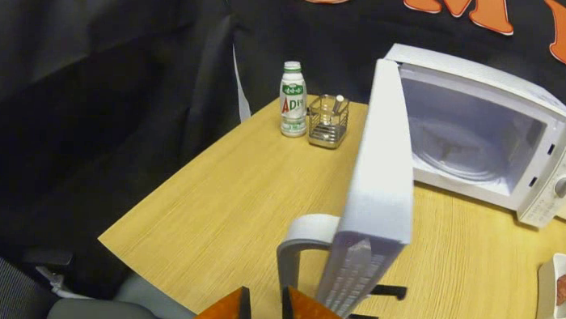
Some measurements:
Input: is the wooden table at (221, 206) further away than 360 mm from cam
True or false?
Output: true
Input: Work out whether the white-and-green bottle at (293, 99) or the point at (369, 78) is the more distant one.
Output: Of the white-and-green bottle at (293, 99) and the point at (369, 78), the more distant from the viewpoint is the point at (369, 78).
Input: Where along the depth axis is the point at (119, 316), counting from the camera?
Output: The point at (119, 316) is at a depth of 457 mm.
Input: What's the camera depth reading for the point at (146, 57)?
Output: The estimated depth of the point at (146, 57) from the camera is 695 mm.
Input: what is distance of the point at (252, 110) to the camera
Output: The z-distance from the camera to the point at (252, 110) is 1212 mm.
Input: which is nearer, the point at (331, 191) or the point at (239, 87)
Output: Between the point at (331, 191) and the point at (239, 87), the lens is nearest to the point at (331, 191).
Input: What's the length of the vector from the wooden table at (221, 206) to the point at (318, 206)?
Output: The straight-line distance between the wooden table at (221, 206) and the point at (318, 206) is 173 mm.
